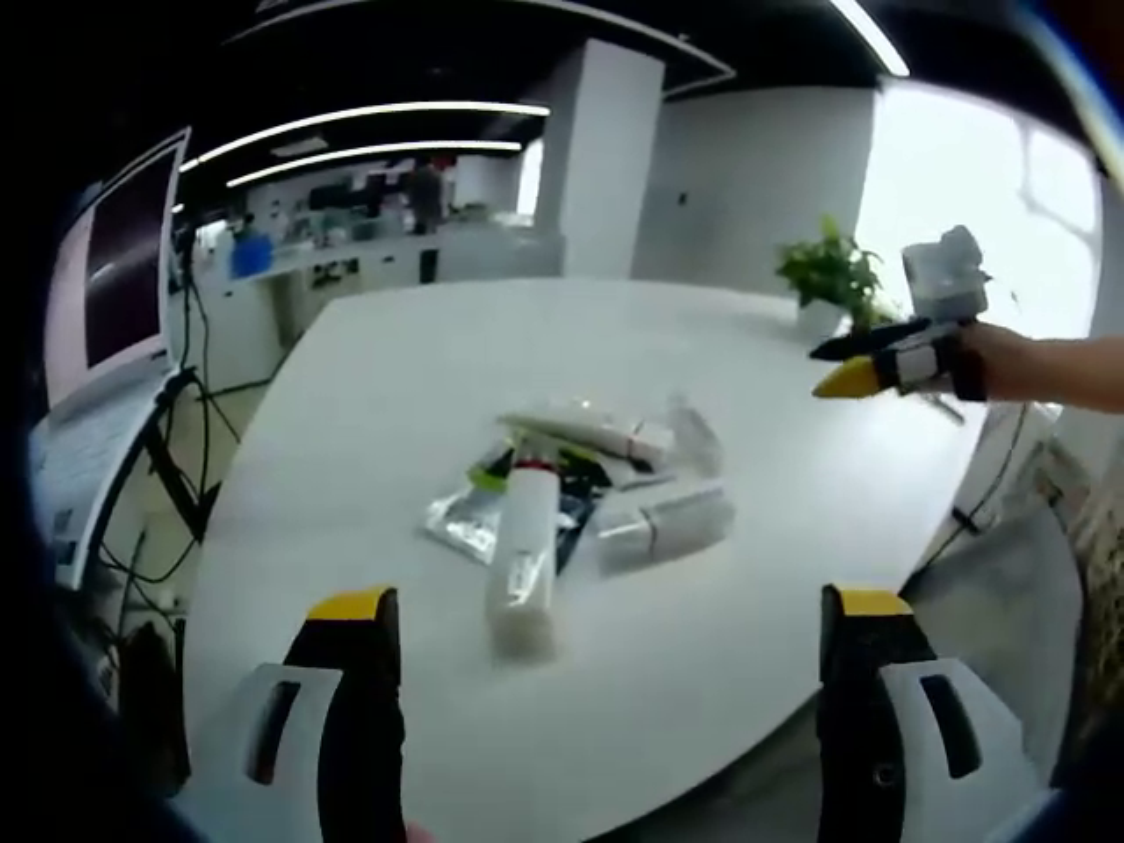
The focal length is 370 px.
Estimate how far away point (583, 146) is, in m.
2.103
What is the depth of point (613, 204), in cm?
250.4
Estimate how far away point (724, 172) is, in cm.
237.5
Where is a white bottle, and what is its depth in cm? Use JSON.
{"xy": [524, 561], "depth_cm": 20.7}
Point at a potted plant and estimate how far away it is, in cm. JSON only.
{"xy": [833, 280], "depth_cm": 82.0}
